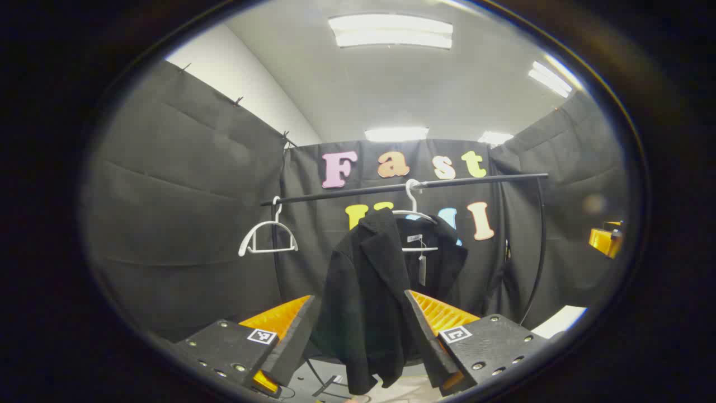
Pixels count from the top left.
How much distance separates the camera from the spot at (423,209)? A rough figure will do. Reply in plain English. Its depth is about 114cm.
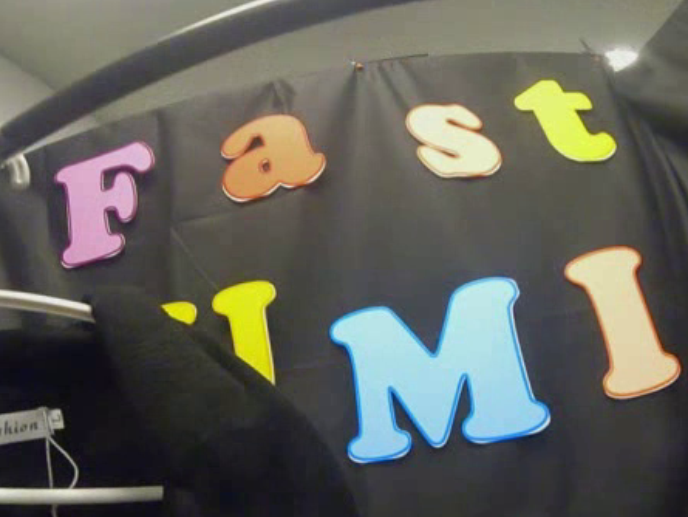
How much distance separates the camera from the spot at (514,106)? A rough figure will do. Reply in plain English. Its depth is about 103cm.
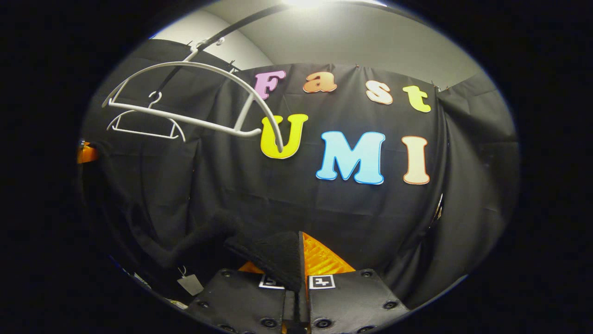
How much distance separates the camera from the spot at (338,236)? A rough figure will do. Reply in plain English. Its depth is about 65cm.
